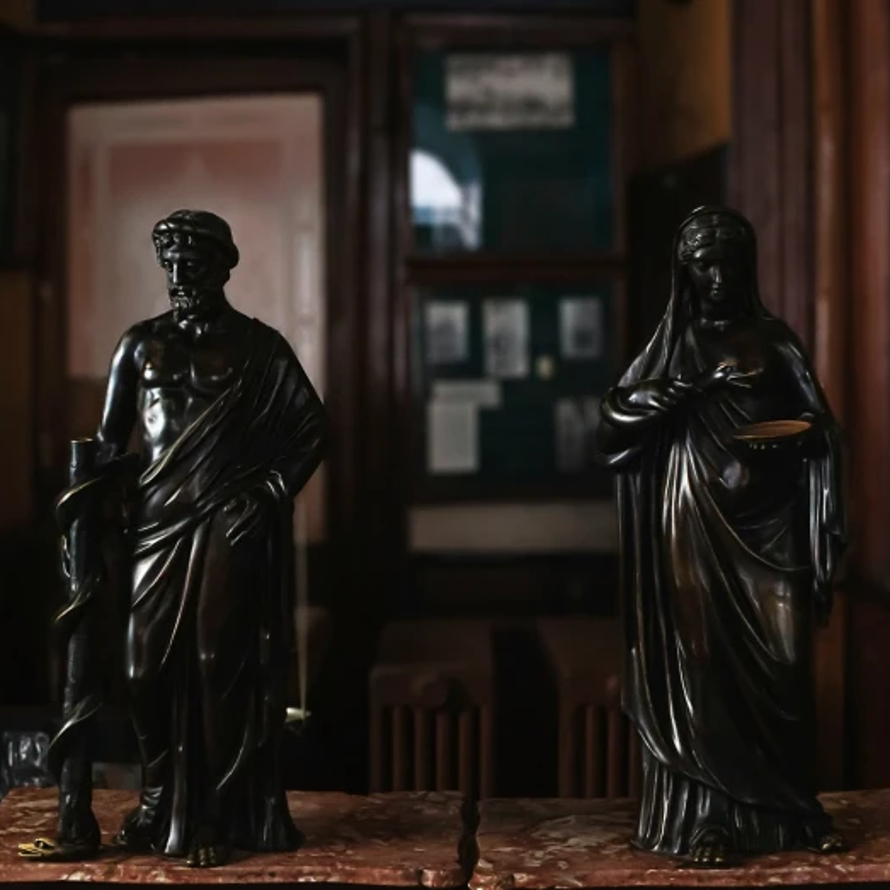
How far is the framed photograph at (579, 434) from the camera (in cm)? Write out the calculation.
Opposite edges: (576, 397), (576, 472)
Actual size ~ 22.0 cm
Size in pixels = 472 - 397 = 75 px
Focal length ~ 1330 px
Depth = focal length * actual size / size in pixels = 1330 * 22.0 / 75 = 390.1 cm
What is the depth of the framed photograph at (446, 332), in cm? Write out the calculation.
Opposite edges: (446, 300), (446, 364)
Actual size ~ 18.5 cm
Size in pixels = 364 - 300 = 64 px
Depth = focal length * actual size / size in pixels = 1330 * 18.5 / 64 = 384.5 cm
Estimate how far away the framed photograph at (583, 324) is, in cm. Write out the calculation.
Opposite edges: (580, 296), (580, 360)
Actual size ~ 18.7 cm
Size in pixels = 360 - 296 = 64 px
Depth = focal length * actual size / size in pixels = 1330 * 18.7 / 64 = 388.6 cm
